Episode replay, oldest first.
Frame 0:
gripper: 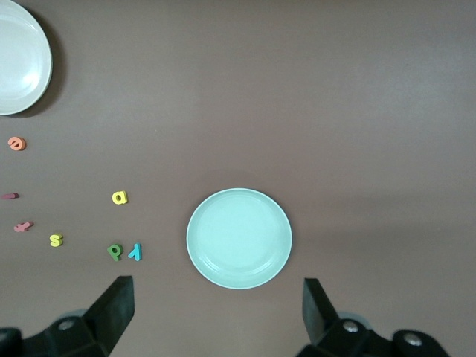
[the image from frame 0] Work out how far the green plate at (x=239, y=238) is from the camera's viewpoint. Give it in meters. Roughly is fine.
roughly 0.56 m
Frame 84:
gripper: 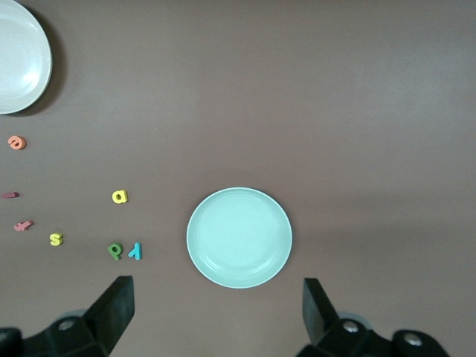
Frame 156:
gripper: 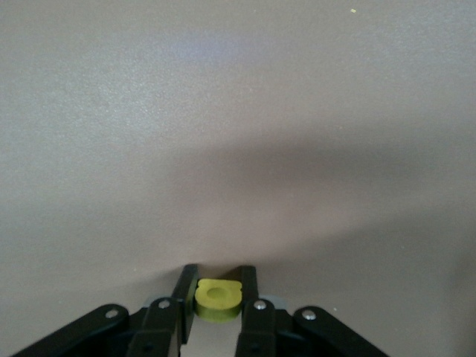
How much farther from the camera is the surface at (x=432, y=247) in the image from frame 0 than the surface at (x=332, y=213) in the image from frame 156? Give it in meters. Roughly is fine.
0.41 m
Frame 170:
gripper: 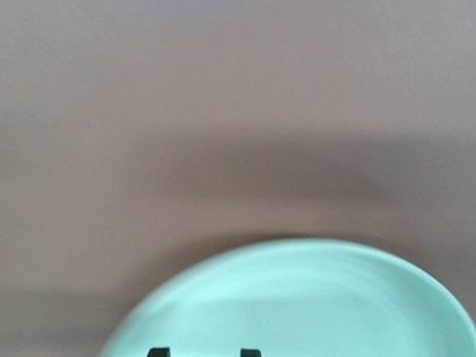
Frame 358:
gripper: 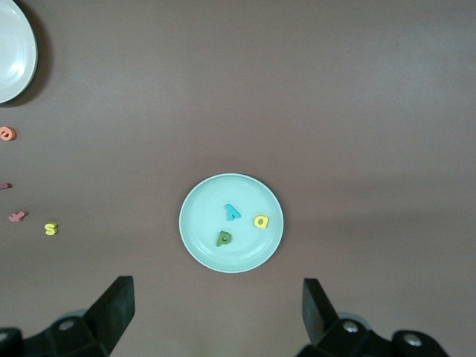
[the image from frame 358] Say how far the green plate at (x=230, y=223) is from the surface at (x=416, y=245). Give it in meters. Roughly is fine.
roughly 0.37 m
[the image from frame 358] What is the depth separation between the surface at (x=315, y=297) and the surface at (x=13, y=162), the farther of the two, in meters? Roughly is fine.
roughly 0.43 m
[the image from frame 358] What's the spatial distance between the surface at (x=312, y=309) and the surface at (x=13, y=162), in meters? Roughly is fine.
roughly 0.65 m
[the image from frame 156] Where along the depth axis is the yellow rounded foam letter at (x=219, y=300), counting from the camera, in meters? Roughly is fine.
roughly 0.14 m
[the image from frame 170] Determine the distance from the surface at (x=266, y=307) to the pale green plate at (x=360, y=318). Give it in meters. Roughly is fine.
roughly 0.05 m
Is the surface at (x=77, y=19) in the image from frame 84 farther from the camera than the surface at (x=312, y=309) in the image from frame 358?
yes
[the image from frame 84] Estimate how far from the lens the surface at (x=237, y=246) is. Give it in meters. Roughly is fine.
roughly 0.56 m
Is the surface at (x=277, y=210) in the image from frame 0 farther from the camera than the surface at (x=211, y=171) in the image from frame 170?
yes
